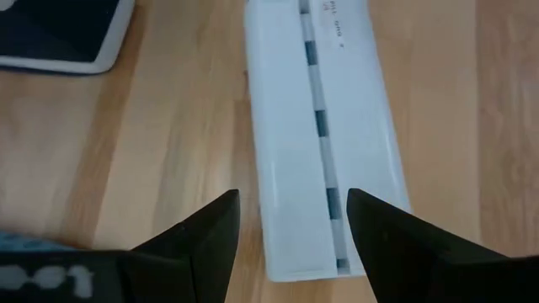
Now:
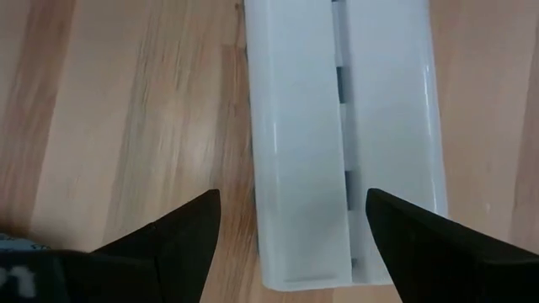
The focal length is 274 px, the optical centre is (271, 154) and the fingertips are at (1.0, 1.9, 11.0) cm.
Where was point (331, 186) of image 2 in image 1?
[316, 200]
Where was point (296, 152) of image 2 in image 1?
[288, 174]
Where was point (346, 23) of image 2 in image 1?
[320, 80]
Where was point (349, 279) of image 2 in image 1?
[336, 272]
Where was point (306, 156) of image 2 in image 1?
[295, 177]
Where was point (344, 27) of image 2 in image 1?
[318, 83]
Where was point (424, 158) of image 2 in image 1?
[388, 175]
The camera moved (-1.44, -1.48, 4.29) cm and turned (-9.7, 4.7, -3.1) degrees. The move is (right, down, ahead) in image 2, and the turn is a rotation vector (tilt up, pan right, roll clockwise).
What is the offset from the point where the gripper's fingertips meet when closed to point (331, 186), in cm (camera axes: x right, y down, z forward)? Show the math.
Same point in image 1: (316, 200)
Lens distortion: small
Without the rotation = (316, 200) rotated by (9.7, -4.7, 3.1) degrees = (291, 155)
Disparity in x = 291 - 331 = -40 px
Pixels from centre = 291 - 271 = 20 px
Depth = (focal length * move right - pixels from centre * move ahead) / disparity = (274 * (-1.44) - 20 * 4.29) / (-40) = (-394.56 - 85.8) / (-40) = -480.36 / (-40) = 12.0 cm
Right of the camera = (x - centre x) * depth / focal length = (331 - 271) * 12.0 / 274 = 2.6 cm
Down from the camera = (y - centre y) * depth / focal length = (186 - 154) * 12.0 / 274 = 1.4 cm
Offset = (right, down, depth) - fingertips = (2.6, 1.4, 12.0) - (1.0, 1.9, 11.0) = (1.6, -0.5, 1.0) cm
Would closing now pinch that exact spot? maybe
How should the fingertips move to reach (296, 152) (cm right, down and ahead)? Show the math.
Same point in image 1: (288, 174)
Lens distortion: small
Without the rotation = (288, 174) rotated by (9.7, -4.7, 3.1) degrees = (266, 128)
Disparity in x = 266 - 296 = -30 px
Pixels from centre = 266 - 271 = -5 px
Depth = (focal length * move right - pixels from centre * move ahead) / disparity = (274 * (-1.44) - (-5) * 4.29) / (-30) = (-394.56 - (-21.45)) / (-30) = -373.11 / (-30) = 12.4 cm
Right of the camera = (x - centre x) * depth / focal length = (296 - 271) * 12.4 / 274 = 1.1 cm
Down from the camera = (y - centre y) * depth / focal length = (152 - 154) * 12.4 / 274 = -0.1 cm
Offset = (right, down, depth) - fingertips = (1.1, -0.1, 12.4) - (1.0, 1.9, 11.0) = (0.1, -2.0, 1.4) cm
Would closing now pinch that exact spot? no
